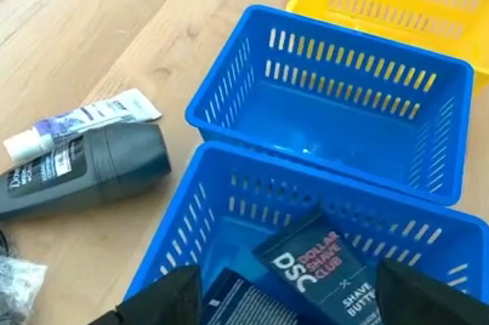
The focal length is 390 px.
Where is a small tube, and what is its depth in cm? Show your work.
Position in the image: (84, 119)
Opposite edges: (6, 147), (151, 102)
Size in pixels = √((151 − 6)² + (147 − 102)²) = 152 px
Physical size ≈ 10.1 cm
Distance = focal length × physical size / size in pixels = 390 × 10.1 / 152 = 25.9 cm
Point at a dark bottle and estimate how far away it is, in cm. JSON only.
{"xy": [78, 174], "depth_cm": 21.7}
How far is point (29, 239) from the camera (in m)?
0.236
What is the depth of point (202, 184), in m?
0.207
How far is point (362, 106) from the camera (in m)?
0.298
